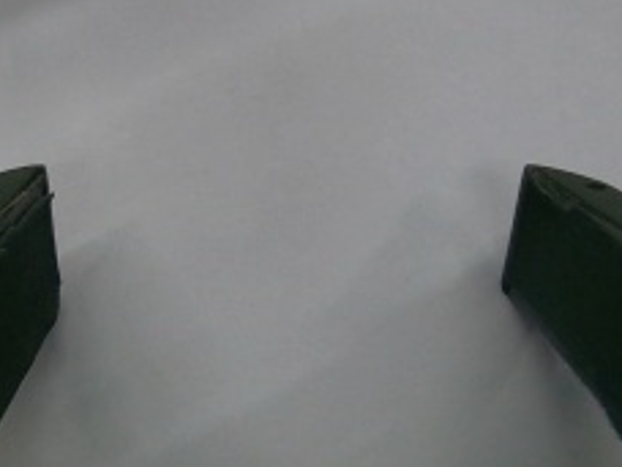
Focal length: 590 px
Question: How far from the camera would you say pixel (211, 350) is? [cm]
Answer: Approximately 10.5 cm.

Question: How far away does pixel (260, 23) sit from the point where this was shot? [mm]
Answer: Depth: 135 mm.

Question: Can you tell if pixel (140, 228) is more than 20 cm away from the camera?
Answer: no

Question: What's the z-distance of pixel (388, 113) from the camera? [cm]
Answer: Close to 12.7 cm.

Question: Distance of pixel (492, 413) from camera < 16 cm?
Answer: yes

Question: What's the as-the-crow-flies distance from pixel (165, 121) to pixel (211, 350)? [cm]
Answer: ~5.0 cm

